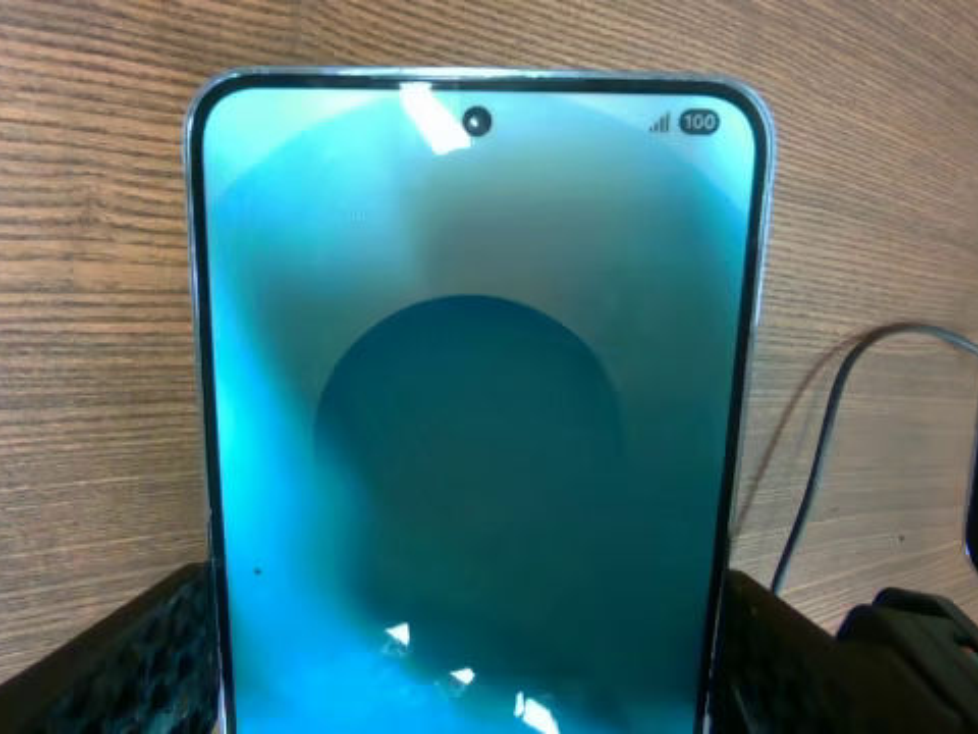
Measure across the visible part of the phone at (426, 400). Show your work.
Actual size: about 6.6 cm
Edge pixels: (203, 399), (742, 403)
Size in pixels = sqrt((742 - 203)^2 + (403 - 399)^2) = 539 px
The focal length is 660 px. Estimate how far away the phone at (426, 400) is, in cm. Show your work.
Distance = focal length * actual size / size in pixels = 660 * 6.6 / 539 = 8.1 cm
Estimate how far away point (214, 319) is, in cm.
7.8
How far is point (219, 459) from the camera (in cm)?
8.2
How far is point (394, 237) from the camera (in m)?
0.076
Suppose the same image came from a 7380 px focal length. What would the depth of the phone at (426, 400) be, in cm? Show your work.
Distance = focal length * actual size / size in pixels = 7380 * 6.6 / 539 = 90.4 cm
